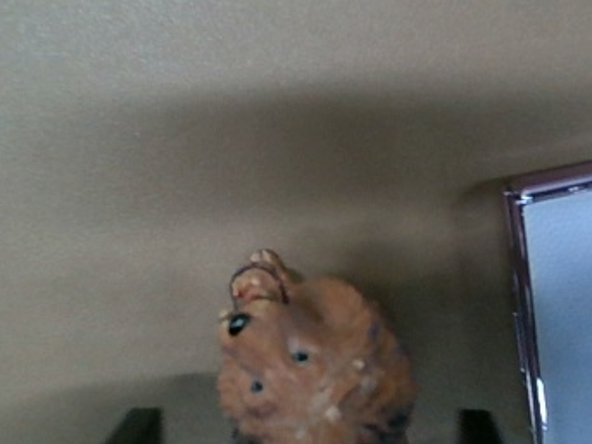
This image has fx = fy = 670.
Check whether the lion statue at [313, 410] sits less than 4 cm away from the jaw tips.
no
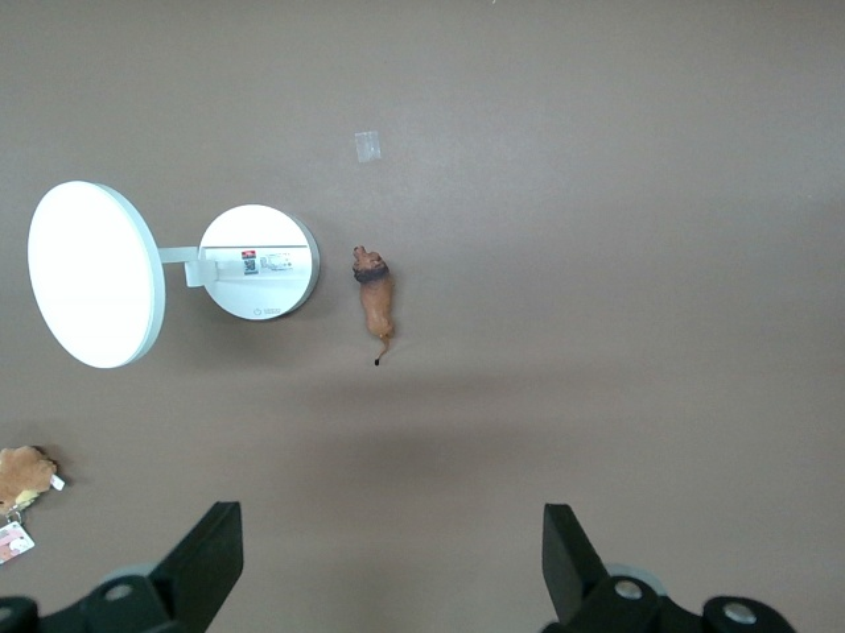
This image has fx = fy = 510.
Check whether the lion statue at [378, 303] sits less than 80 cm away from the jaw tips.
yes
